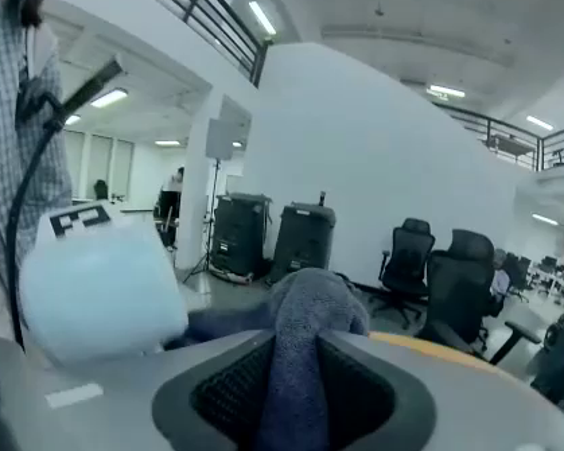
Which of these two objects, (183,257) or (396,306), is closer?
(396,306)

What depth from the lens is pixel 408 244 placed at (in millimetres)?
2004

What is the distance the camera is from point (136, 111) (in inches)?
110.46

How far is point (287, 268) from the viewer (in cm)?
206.3

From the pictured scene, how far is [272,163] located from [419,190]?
186.5 cm

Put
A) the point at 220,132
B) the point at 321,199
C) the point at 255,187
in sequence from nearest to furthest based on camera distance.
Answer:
1. the point at 220,132
2. the point at 321,199
3. the point at 255,187

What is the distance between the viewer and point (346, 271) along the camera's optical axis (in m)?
2.430

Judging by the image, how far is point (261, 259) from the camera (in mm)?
2459

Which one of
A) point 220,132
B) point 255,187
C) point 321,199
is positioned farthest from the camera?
point 255,187

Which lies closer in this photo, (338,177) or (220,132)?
(220,132)

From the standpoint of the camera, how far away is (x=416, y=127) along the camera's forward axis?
78.44 inches

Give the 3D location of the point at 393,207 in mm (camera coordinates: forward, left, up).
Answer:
(2175, -1308, 215)

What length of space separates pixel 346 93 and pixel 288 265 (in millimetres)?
2213

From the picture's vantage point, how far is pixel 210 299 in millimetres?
1852

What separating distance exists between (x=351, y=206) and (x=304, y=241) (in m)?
0.821

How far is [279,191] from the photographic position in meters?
2.635

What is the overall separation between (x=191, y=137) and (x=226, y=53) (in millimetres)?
1268

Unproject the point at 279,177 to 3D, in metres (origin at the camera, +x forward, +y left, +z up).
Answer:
(2.623, 0.040, 0.633)

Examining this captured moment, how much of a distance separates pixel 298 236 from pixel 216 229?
0.985m

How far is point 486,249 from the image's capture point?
78.3cm

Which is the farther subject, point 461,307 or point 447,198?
point 447,198

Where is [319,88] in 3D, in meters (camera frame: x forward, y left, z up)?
(2.346, -0.458, 1.797)

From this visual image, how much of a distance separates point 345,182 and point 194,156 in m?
1.806
